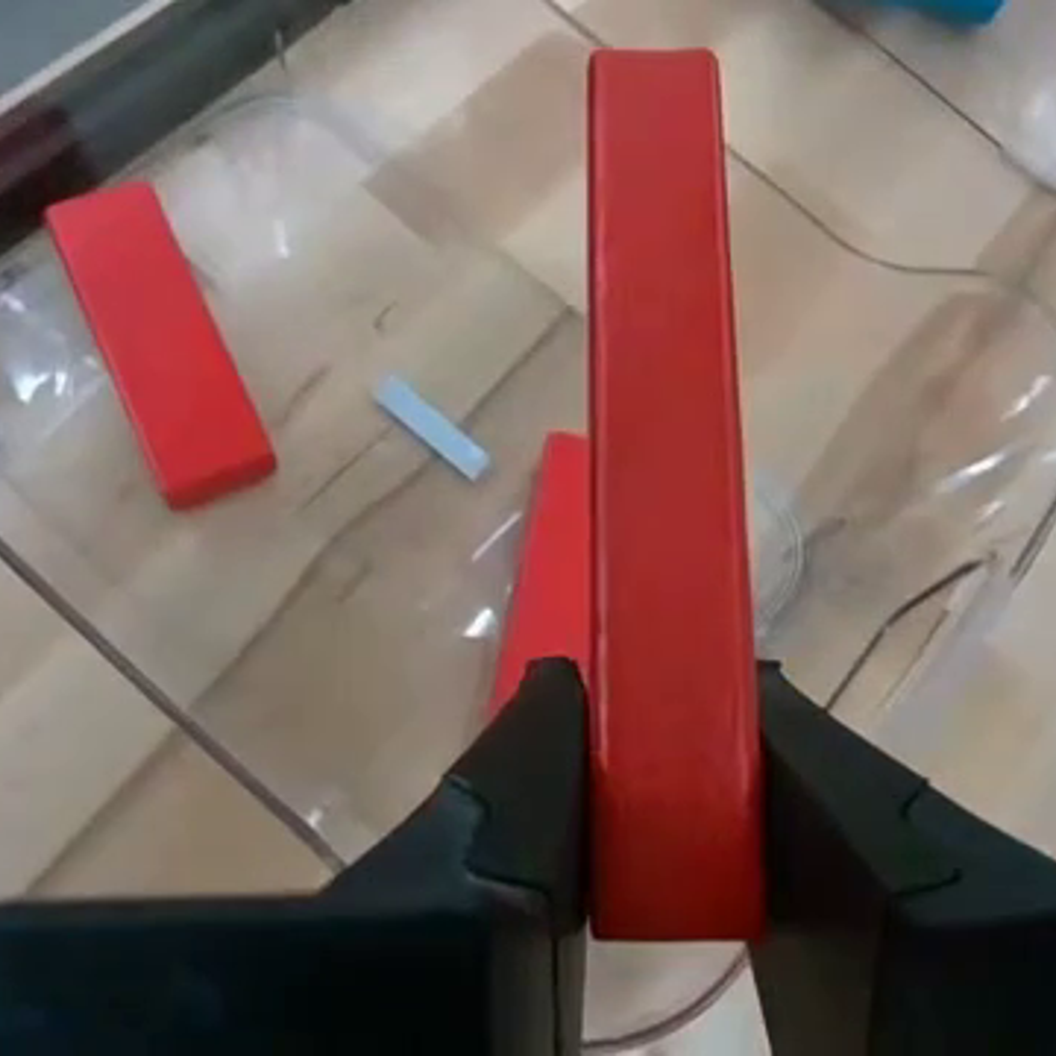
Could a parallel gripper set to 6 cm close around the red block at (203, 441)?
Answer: yes
